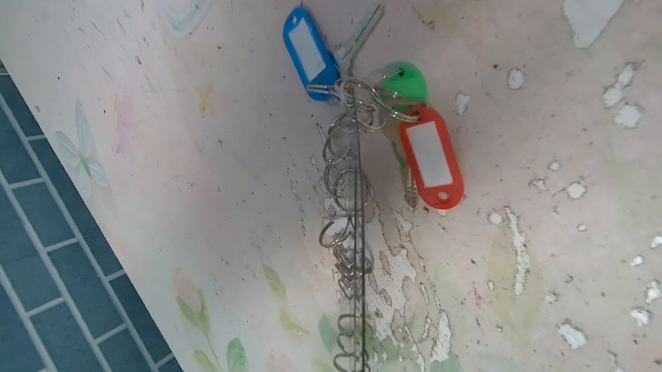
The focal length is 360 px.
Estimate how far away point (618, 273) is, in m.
0.14
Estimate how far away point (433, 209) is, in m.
0.18
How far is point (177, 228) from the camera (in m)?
0.33
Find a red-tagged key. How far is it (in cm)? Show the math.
Pixel: (428, 148)
Endpoints: (410, 165), (453, 151)
Size in pixels = √((453 - 410)² + (165 - 151)²) = 45 px
Actual size ≈ 2.1 cm
Depth = focal length × actual size / size in pixels = 360 × 2.1 / 45 = 16.8 cm
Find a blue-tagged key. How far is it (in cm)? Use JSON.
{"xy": [311, 58], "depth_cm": 19.0}
